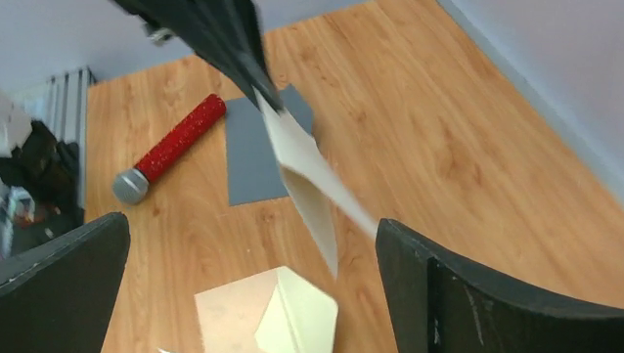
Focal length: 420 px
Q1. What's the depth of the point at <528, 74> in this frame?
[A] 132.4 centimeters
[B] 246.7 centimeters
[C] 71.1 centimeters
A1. [C] 71.1 centimeters

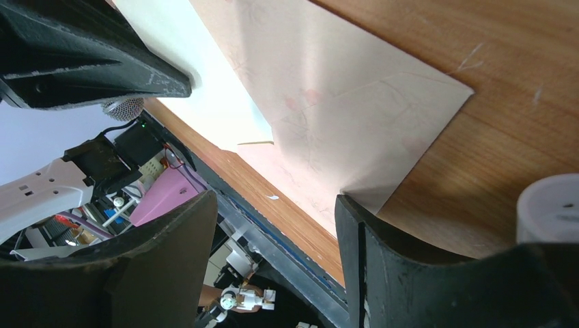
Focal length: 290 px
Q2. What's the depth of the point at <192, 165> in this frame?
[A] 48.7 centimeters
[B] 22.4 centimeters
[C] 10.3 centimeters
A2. [A] 48.7 centimeters

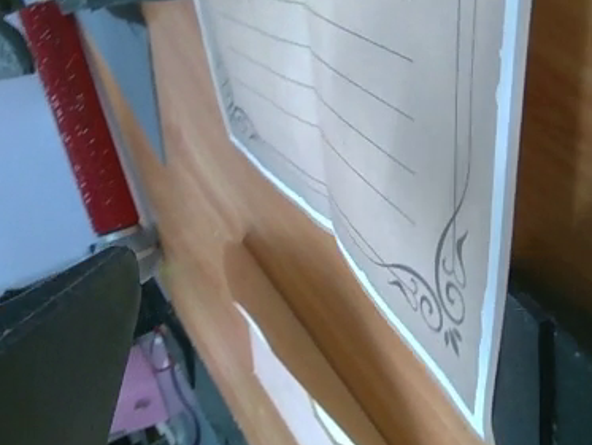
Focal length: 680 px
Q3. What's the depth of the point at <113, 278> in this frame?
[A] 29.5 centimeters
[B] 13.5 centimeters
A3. [B] 13.5 centimeters

